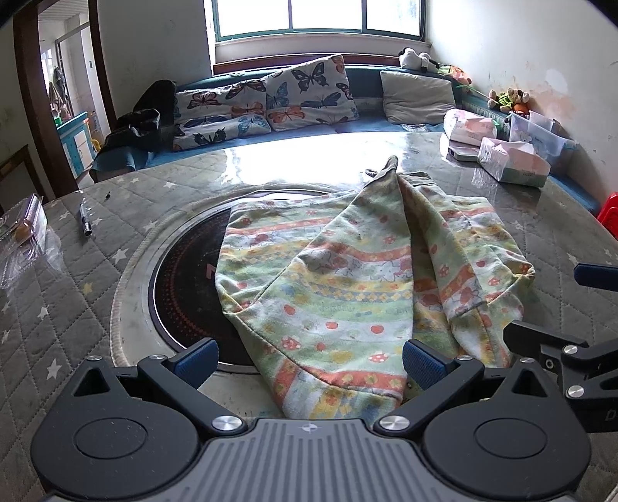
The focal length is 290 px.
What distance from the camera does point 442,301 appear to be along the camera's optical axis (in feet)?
0.693

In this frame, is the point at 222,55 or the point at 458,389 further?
the point at 222,55

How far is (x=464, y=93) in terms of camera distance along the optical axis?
1.706m

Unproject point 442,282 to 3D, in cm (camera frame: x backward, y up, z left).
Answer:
(-21.7, -0.9, -10.7)

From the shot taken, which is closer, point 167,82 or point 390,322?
point 390,322

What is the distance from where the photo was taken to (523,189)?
38.5 centimetres

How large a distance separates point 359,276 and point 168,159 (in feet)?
4.876

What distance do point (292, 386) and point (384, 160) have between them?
0.390m

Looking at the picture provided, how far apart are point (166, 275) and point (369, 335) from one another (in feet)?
0.679

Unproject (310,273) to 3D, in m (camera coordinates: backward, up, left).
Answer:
(-0.237, -0.002, 0.001)

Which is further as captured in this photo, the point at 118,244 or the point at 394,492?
the point at 118,244

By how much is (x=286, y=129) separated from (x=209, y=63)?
787mm

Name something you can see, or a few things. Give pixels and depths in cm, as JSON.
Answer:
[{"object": "round inset cooktop", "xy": [185, 278], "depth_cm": 26.4}]

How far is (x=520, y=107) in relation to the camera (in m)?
1.293

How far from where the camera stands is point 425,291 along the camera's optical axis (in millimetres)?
226

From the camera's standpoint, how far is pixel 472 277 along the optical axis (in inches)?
7.63

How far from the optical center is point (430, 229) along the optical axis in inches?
9.64

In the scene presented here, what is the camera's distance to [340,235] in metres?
0.271
